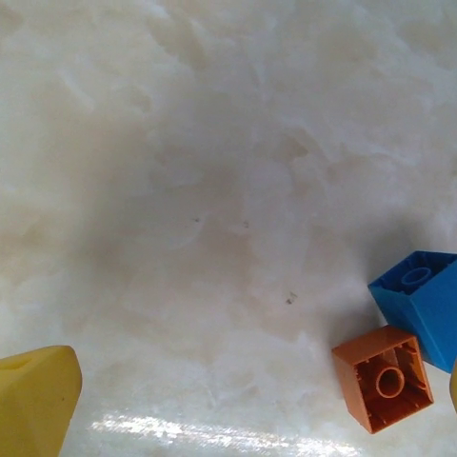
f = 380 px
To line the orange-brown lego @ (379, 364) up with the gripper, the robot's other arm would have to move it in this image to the left.
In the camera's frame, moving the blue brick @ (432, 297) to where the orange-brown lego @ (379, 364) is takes 1.9 centimeters to the left, 2.9 centimeters down and 0.8 centimeters forward.
